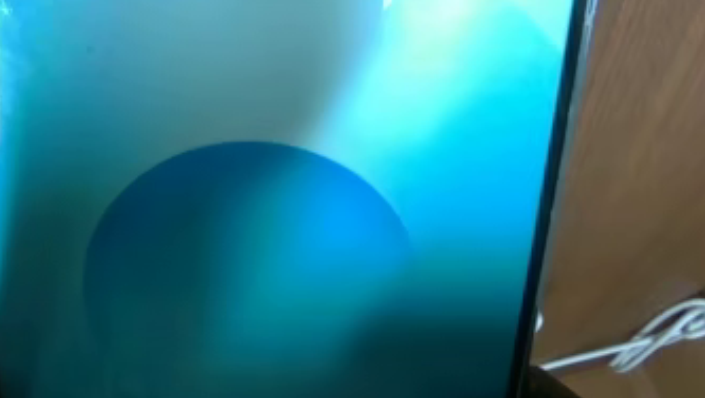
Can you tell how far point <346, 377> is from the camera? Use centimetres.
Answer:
around 9 centimetres
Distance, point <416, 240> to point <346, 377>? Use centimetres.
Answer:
around 2 centimetres
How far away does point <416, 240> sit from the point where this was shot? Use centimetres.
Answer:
around 8 centimetres
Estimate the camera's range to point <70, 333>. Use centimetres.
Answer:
around 8 centimetres
